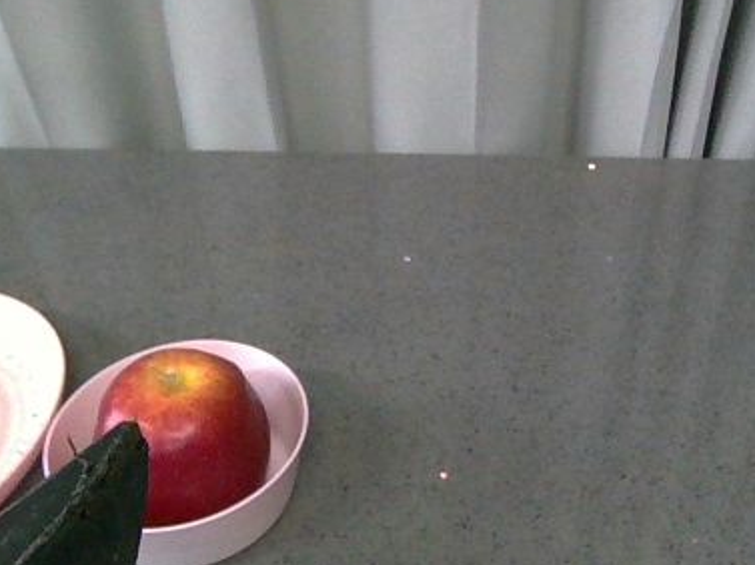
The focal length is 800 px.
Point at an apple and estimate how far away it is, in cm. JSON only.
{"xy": [191, 397], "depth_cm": 35.0}
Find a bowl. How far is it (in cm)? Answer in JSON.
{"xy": [203, 541], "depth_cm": 35.0}
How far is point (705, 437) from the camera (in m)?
0.427
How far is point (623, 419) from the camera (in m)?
0.438
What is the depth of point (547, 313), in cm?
52.1
